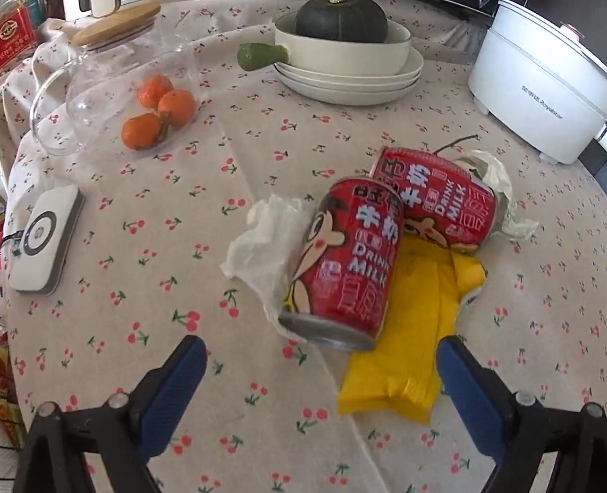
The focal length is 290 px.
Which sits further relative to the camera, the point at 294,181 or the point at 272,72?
the point at 272,72

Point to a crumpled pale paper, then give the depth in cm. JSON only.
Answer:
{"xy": [503, 189], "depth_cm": 16.6}

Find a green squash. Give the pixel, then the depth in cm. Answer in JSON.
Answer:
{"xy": [342, 24], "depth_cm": 22.2}

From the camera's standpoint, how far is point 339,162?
23.6 cm

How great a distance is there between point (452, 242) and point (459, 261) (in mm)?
15

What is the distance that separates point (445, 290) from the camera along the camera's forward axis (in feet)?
0.534

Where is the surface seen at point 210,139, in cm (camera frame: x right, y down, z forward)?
(-8.5, -9.7, 24.2)

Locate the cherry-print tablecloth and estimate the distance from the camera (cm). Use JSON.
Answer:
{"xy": [286, 434], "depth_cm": 13.2}

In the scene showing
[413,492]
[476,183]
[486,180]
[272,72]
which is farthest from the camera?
[272,72]

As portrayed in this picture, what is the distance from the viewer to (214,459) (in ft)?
0.396

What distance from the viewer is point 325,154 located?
24.0 centimetres

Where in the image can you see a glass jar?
(111, 71)

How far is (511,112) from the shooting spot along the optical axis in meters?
0.276

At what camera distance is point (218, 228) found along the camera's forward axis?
194 millimetres

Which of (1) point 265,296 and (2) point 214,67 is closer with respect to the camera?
(1) point 265,296

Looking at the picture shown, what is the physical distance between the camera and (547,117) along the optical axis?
0.239m

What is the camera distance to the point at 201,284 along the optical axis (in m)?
0.173

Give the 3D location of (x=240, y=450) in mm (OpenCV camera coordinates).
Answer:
(-36, 109, 125)

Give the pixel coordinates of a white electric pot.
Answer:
(545, 90)

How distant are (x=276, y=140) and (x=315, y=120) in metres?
0.047

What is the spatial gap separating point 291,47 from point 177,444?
0.328 meters

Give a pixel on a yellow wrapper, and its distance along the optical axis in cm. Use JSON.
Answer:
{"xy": [408, 330], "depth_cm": 14.9}

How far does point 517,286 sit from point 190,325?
0.239 m
